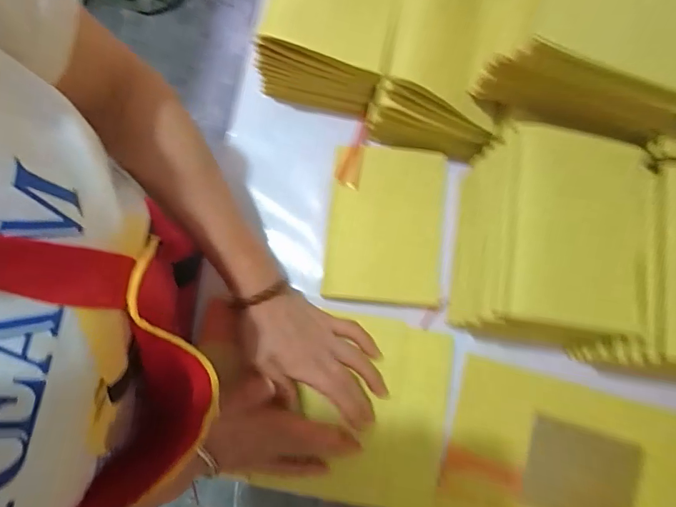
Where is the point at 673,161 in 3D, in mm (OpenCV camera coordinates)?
(278, -76, 350)

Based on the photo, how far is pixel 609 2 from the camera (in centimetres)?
38.3

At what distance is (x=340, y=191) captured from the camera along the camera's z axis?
43.1 centimetres

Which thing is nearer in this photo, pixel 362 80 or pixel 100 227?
pixel 100 227

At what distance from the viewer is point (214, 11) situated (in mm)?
1540

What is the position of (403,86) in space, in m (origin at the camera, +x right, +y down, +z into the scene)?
(0.056, -0.144, 0.363)

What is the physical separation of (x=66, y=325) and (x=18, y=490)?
64mm

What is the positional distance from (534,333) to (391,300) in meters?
0.142

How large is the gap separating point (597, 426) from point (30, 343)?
1.505ft

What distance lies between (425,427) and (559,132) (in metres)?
0.280

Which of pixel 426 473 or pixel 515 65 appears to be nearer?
pixel 515 65

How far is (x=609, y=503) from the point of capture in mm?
400

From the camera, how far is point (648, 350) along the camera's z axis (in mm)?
331

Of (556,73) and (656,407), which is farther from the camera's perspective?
(656,407)

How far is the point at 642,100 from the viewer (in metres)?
0.324

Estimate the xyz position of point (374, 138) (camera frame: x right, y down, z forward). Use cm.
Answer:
(3.9, -12.4, 45.5)

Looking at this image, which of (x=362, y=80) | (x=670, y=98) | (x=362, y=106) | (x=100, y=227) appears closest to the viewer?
(x=100, y=227)

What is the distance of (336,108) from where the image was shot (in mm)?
454

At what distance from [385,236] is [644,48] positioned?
31.0 centimetres

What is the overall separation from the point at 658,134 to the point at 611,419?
0.870ft

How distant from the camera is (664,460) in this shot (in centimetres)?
40.0

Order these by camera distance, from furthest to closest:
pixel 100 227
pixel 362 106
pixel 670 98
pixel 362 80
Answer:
pixel 362 106 > pixel 362 80 > pixel 670 98 > pixel 100 227

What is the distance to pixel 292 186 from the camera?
0.587 m
